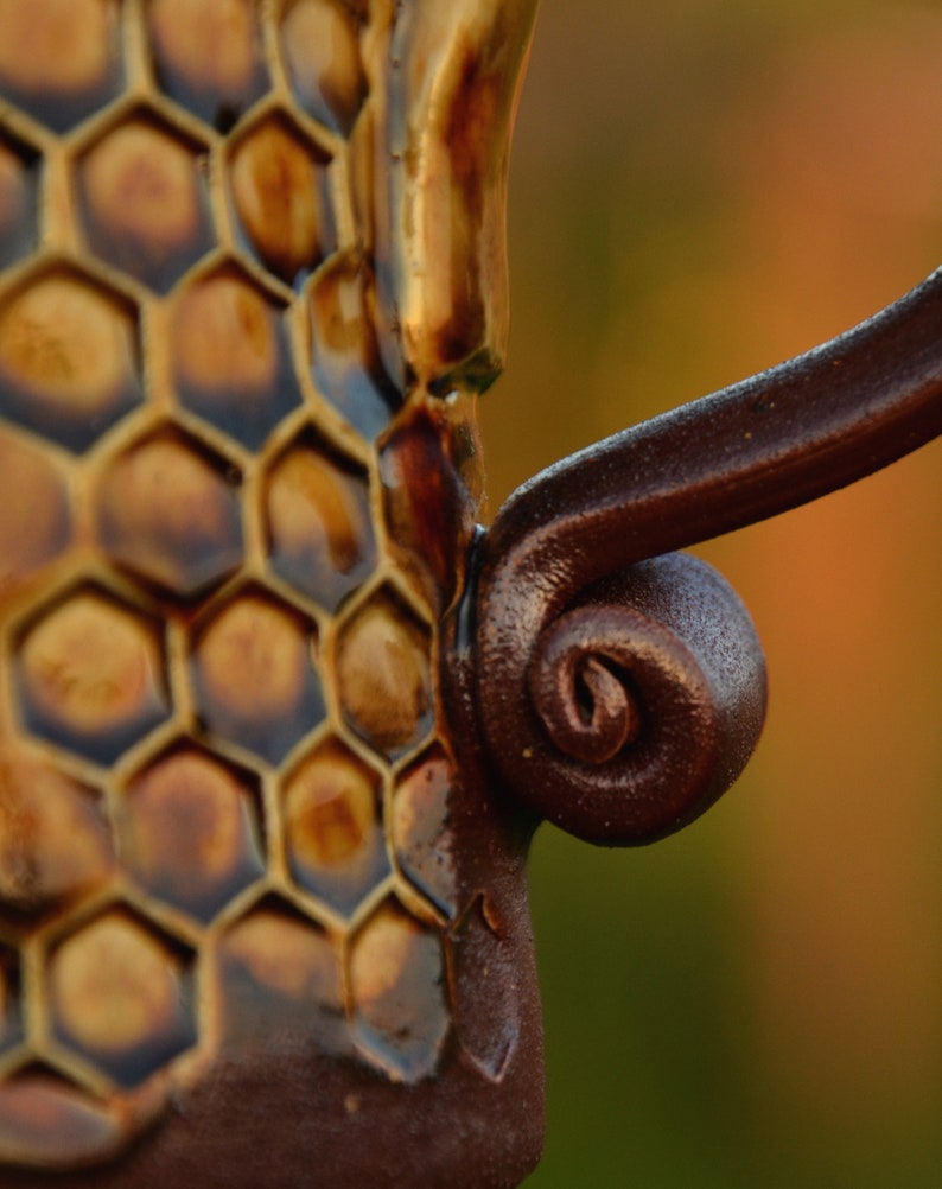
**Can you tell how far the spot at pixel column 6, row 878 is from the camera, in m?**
Depth: 0.153 metres.

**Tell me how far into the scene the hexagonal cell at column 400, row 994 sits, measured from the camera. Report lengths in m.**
It's about 0.166 metres away.

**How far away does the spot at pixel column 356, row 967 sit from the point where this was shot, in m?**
I'd estimate 0.163 metres.

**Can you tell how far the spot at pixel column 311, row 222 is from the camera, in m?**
Somewhere near 0.166 metres.

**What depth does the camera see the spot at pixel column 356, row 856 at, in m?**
0.164 metres from the camera.

